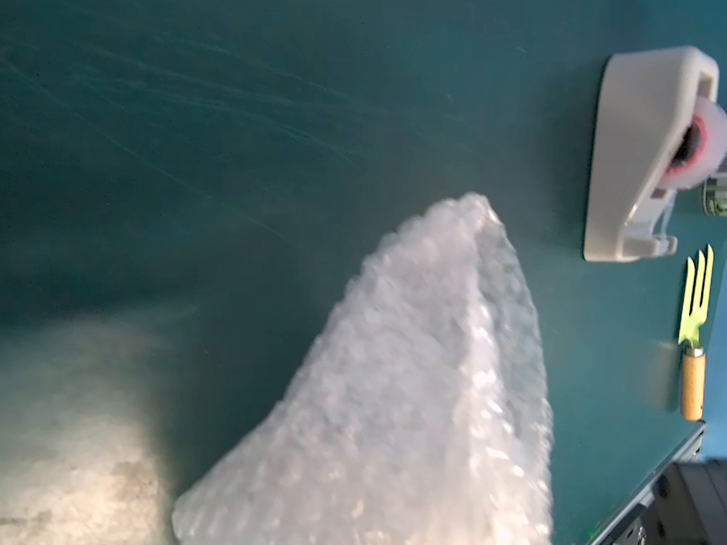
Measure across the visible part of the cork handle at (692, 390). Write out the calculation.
Actual span ≈ 8.5 cm
Edge pixels: (691, 420), (694, 349)
Span in pixels = √((694 − 691)² + (420 − 349)²) = 71 px
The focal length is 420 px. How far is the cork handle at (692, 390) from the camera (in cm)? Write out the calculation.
Distance from the camera = focal length × actual span ÷ span in pixels = 420 × 8.5 ÷ 71 = 50.3 cm
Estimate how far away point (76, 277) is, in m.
0.118
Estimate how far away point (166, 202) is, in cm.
12.8
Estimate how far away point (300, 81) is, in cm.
14.5
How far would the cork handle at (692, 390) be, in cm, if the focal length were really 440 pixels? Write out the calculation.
Distance from the camera = focal length × actual span ÷ span in pixels = 440 × 8.5 ÷ 71 = 52.7 cm
